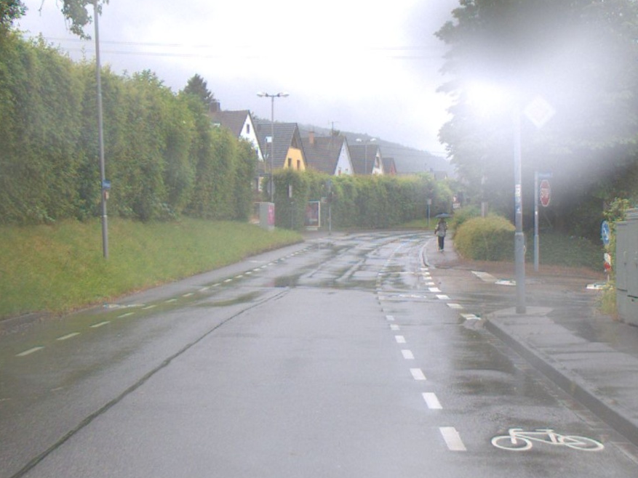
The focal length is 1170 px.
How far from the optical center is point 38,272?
24345mm

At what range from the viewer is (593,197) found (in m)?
43.1

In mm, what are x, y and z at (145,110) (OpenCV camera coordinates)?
(-6183, -4359, 41952)

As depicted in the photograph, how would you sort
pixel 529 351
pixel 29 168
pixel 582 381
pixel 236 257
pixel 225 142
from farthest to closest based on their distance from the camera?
pixel 225 142
pixel 236 257
pixel 29 168
pixel 529 351
pixel 582 381

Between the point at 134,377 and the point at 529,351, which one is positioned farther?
the point at 529,351

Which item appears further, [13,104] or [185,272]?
[185,272]

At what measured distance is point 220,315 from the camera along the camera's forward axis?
19.4m

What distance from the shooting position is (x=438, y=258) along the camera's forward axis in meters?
44.9

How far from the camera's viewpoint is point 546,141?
135 ft

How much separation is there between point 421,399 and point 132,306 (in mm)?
19431

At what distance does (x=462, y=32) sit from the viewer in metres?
44.1

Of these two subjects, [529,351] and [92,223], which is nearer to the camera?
[529,351]

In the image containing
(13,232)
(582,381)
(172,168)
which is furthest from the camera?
(172,168)

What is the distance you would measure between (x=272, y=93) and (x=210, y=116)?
16686mm

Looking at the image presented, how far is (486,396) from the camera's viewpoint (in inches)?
416

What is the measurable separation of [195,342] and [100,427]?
248 inches

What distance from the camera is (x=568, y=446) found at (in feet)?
27.3

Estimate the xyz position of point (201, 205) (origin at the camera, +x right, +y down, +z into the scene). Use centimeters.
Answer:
(-556, -149, 5587)

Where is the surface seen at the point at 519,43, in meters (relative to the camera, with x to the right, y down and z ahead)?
(7.09, -6.64, 41.57)

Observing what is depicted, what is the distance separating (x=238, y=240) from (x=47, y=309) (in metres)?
29.1

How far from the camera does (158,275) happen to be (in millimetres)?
31252

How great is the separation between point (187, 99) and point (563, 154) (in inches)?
610

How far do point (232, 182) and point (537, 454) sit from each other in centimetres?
5585
